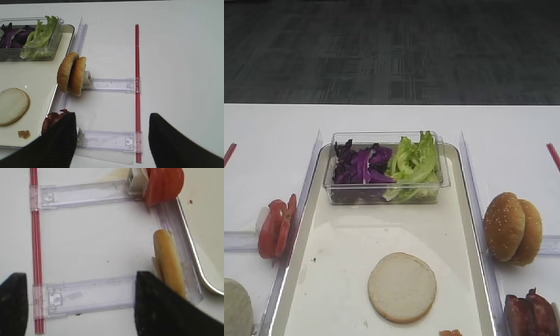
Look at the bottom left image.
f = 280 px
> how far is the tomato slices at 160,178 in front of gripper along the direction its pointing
22.5 cm
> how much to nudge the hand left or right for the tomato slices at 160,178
9.6 cm right
